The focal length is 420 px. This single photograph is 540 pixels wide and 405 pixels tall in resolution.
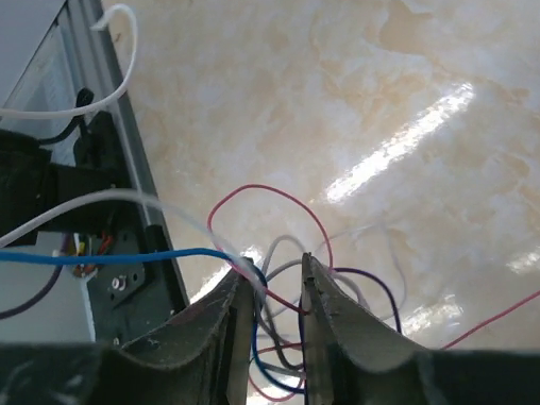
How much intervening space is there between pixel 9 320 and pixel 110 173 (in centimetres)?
28.6

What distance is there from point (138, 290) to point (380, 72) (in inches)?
10.56

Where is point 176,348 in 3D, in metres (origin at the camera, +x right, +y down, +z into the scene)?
(-0.016, 0.025, 0.072)

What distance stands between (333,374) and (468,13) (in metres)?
0.22

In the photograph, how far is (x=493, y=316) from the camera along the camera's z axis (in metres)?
0.19

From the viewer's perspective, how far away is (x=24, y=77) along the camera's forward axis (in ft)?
2.00

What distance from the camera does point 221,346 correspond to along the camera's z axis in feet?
0.25

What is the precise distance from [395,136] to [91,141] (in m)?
0.33

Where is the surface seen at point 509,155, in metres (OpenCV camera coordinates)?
(0.117, -0.023, 0.197)

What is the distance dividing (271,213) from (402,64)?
0.13 metres

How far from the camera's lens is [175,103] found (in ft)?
1.24

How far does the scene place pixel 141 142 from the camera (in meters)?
0.41

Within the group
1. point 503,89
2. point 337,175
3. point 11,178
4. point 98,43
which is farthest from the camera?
point 98,43

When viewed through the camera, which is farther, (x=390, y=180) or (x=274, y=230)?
(x=274, y=230)

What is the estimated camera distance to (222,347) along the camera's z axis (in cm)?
7.6

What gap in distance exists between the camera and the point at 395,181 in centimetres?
23.4

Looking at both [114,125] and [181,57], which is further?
[114,125]

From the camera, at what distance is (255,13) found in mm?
323

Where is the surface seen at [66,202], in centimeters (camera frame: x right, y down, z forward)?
(-17.3, 0.0, 36.0)

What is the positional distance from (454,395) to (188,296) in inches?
12.75

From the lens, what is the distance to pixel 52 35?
1.862 ft

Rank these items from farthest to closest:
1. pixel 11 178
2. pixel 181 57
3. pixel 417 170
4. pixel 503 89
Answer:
pixel 181 57, pixel 11 178, pixel 417 170, pixel 503 89

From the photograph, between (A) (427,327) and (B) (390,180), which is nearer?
(A) (427,327)
